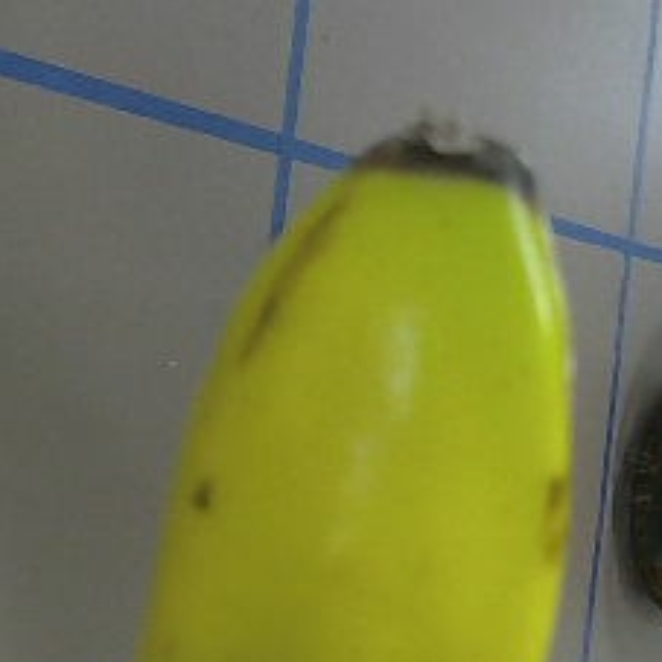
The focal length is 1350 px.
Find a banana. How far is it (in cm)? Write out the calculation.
Location: (351, 619)
Opposite edges: (162, 553), (550, 636)
Size in the image = sqrt((550 - 162)**2 + (636 - 553)**2) = 397 px
Physical size ~ 4.1 cm
Distance from the camera = focal length * physical size / size in the image = 1350 * 4.1 / 397 = 13.9 cm
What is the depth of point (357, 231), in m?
0.142
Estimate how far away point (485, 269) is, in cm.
14.0
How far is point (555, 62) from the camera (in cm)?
83.5
